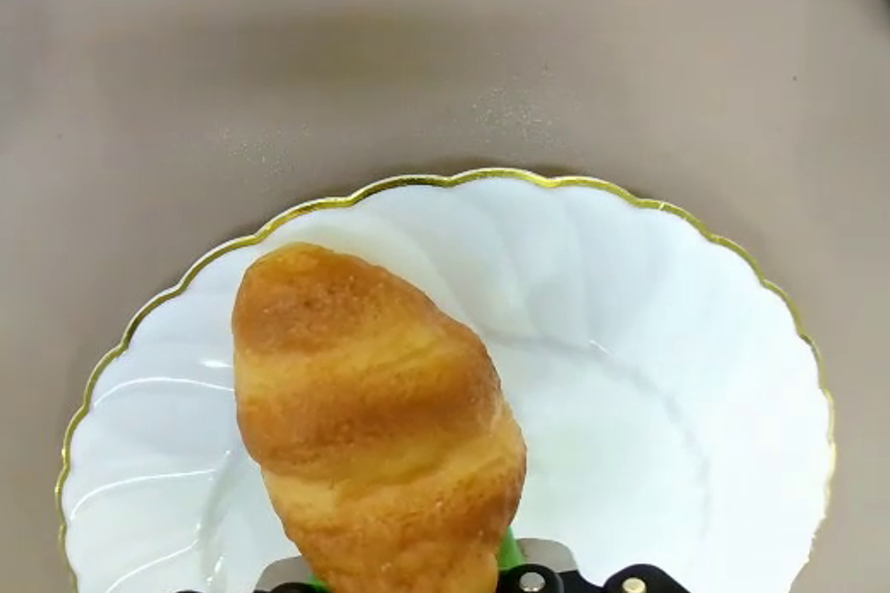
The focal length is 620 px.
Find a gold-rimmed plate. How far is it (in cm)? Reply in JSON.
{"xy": [664, 384], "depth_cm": 13.9}
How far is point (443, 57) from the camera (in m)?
0.121
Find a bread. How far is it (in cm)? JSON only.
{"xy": [381, 453], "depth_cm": 10.4}
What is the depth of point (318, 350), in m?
0.102
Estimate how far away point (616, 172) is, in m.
0.130
